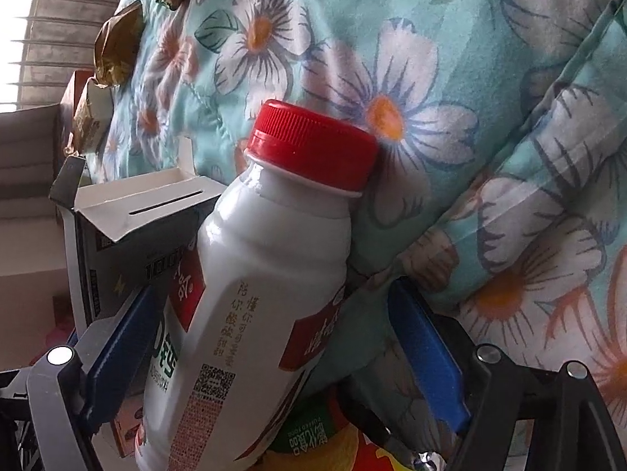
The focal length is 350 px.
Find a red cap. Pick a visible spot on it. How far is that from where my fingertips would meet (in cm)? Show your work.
Where the fingertips would meet: pixel (272, 290), depth ≈ 12.9 cm
Red cap: pixel (325, 150), depth ≈ 9.6 cm
Forward = object depth - fingertip depth = 9.6 - 12.9 = -3.3 cm
Right of the fingertips ≈ 1.4 cm
Down from the fingertips ≈ -4.9 cm
Total distance = sqrt(forward^2 + right^2 + down^2) = sqrt((-3.3)^2 + 1.4^2 + (-4.9)^2) = 6.1 cm
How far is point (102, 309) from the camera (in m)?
0.127
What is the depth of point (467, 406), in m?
0.062
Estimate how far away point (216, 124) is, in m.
0.176
